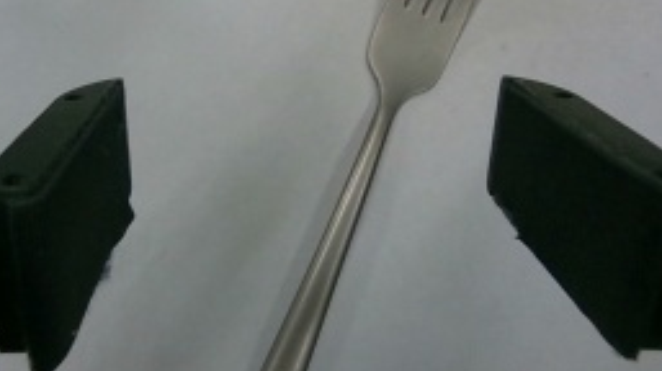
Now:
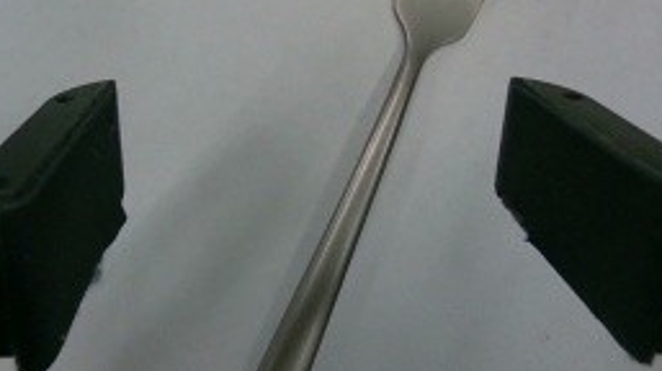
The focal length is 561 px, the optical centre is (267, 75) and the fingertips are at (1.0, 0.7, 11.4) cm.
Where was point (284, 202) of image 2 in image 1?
[267, 246]
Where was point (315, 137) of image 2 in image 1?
[295, 186]
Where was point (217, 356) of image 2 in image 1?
out of view
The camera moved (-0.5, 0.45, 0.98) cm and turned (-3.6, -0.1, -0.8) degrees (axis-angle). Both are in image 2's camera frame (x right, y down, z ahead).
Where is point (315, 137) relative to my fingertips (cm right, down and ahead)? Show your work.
In image 1: (295, 186)
Lens distortion: small
Without the rotation = (295, 186) rotated by (3.6, 0.1, 0.8) degrees = (294, 150)
Disparity in x = 294 - 315 = -21 px
Pixels from centre = 294 - 267 = 27 px
Depth = (focal length * move right - pixels from centre * move ahead) / disparity = (561 * (-0.5) - 27 * 0.98) / (-21) = (-280.5 - 26.46) / (-21) = -306.96 / (-21) = 14.6 cm
Right of the camera = (x - centre x) * depth / focal length = (315 - 267) * 14.6 / 561 = 1.2 cm
Down from the camera = (y - centre y) * depth / focal length = (137 - 75) * 14.6 / 561 = 1.6 cm
Offset = (right, down, depth) - fingertips = (1.2, 1.6, 14.6) - (1.0, 0.7, 11.4) = (0.2, 0.9, 3.2) cm
Between the fingers? no
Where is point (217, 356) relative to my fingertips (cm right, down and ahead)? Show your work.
In image 1: out of view, so can't triangulate
Depth ~ 13.5 cm
Right of the camera = (x - centre x) * depth / focal length = (217 - 267) * 13.5 / 561 = -1.2 cm
Down from the camera = (y - centre y) * depth / focal length = (356 - 75) * 13.5 / 561 = 6.8 cm
Offset = (right, down, depth) - fingertips = (-1.2, 6.8, 13.5) - (1.0, 0.7, 11.4) = (-2.2, 6.1, 2.1) cm
Between the fingers? no
